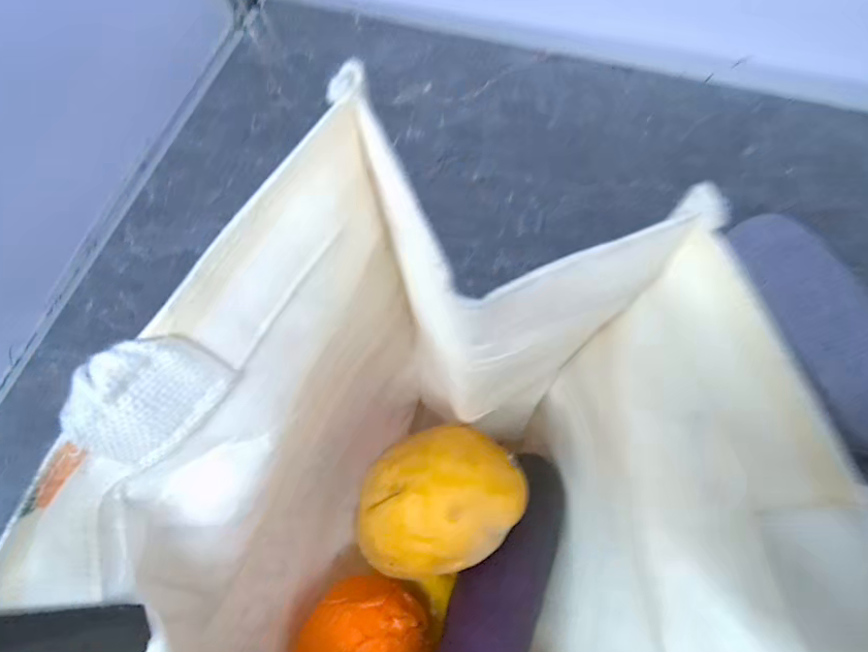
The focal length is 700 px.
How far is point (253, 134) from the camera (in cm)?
62.7
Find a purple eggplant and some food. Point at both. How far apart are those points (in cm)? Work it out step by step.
Purple eggplant: pixel (497, 589), depth ≈ 32.9 cm
Food: pixel (443, 502), depth ≈ 31.1 cm
Difference across the image ≈ 4.9 cm
Depth difference = 32.9 - 31.1 = 1.8 cm
Straight-line distance = sqrt(difference across the image^2 + depth difference^2) = sqrt(4.9^2 + 1.8^2) = 5.2 cm
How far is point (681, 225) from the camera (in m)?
0.175
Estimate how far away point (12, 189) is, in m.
0.600
